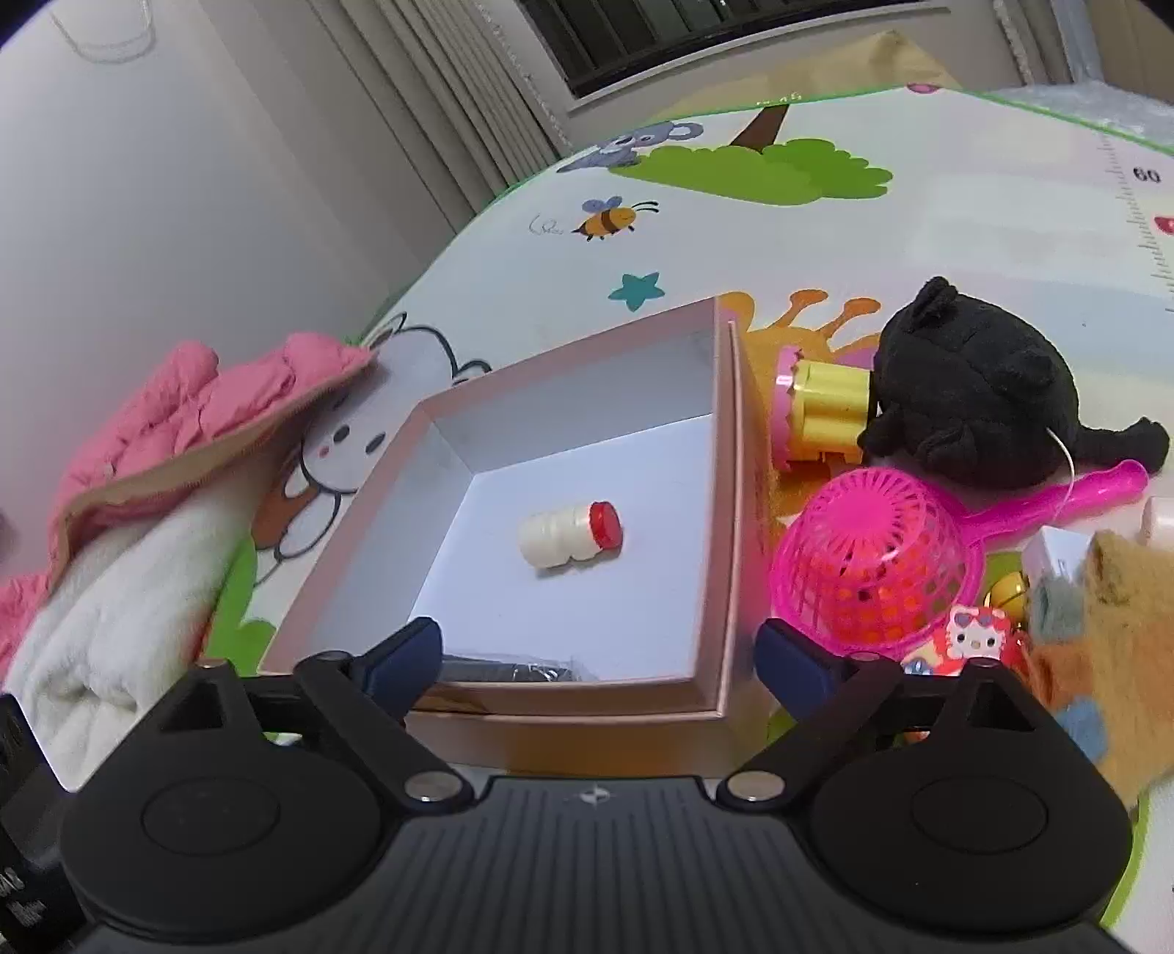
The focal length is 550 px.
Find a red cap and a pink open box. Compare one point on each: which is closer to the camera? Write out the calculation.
Red cap: at (607, 525), depth ≈ 24.2 cm
Pink open box: at (734, 470), depth ≈ 17.3 cm
Compare the depths: 17.3 < 24.2
Closer: pink open box
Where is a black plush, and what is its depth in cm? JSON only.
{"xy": [976, 388], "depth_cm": 14.3}
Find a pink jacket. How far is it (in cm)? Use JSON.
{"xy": [191, 418], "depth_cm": 44.2}
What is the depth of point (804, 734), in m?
0.067
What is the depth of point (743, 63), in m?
1.364
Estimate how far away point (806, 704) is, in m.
0.098
